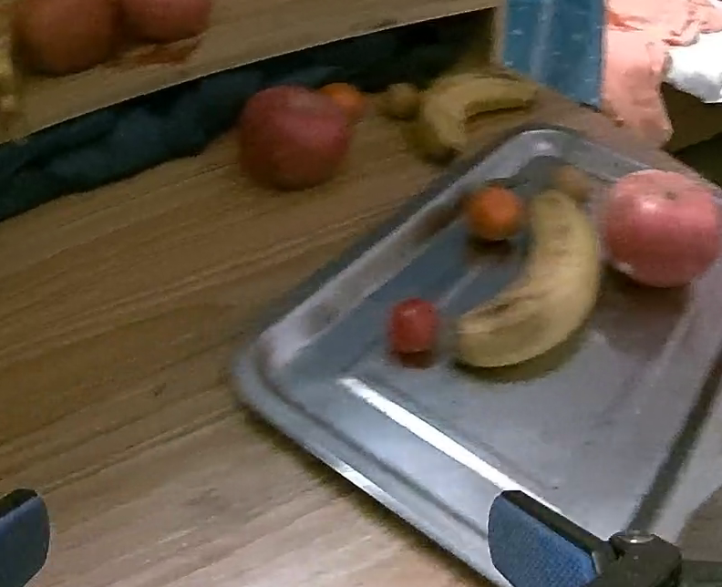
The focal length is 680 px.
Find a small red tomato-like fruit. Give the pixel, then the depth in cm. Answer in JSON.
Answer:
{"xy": [413, 327], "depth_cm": 30.9}

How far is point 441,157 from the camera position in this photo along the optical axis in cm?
43.2

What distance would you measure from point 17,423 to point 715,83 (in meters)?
1.613

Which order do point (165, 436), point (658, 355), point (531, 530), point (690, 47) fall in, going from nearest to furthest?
point (531, 530), point (165, 436), point (658, 355), point (690, 47)

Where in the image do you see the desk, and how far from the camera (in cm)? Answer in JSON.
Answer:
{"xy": [97, 325], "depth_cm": 33.3}

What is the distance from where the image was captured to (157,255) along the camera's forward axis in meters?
0.375

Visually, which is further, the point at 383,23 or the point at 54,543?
the point at 383,23

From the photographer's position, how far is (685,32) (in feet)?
4.908

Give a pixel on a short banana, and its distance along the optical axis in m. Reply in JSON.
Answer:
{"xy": [470, 100], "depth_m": 0.469}

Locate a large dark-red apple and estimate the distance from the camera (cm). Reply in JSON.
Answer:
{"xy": [293, 135], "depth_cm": 39.0}

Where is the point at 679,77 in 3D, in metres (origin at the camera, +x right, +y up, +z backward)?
(0.722, 0.484, -1.355)

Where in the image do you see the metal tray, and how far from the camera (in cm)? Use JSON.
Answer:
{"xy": [551, 424], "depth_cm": 28.8}

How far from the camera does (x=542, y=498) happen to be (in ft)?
0.850

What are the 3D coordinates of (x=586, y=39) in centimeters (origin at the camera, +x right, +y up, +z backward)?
(24.9, 27.3, -67.5)

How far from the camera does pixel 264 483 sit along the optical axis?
0.266m

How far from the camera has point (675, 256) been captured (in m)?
0.320

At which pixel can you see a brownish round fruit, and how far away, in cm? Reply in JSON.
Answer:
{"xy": [572, 180], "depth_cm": 38.9}

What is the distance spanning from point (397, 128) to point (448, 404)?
249mm

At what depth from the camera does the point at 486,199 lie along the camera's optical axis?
1.207 ft

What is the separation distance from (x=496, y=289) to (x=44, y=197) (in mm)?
294

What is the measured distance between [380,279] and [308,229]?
0.209 feet

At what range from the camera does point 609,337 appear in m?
0.326

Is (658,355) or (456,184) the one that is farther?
(456,184)
